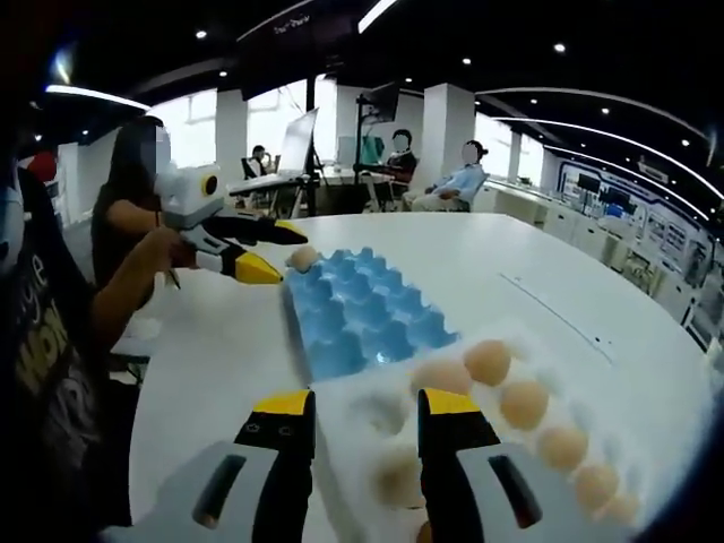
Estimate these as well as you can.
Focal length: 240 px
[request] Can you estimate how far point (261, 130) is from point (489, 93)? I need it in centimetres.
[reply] The distance is about 461.6 cm.
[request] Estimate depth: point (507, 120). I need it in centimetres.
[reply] Maybe 455.4 cm.
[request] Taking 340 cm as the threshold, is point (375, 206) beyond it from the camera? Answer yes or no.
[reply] no
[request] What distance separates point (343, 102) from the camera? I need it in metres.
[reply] Looks like 3.706 m.
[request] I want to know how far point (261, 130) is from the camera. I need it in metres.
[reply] Close to 3.488 m.
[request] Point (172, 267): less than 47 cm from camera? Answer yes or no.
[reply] yes
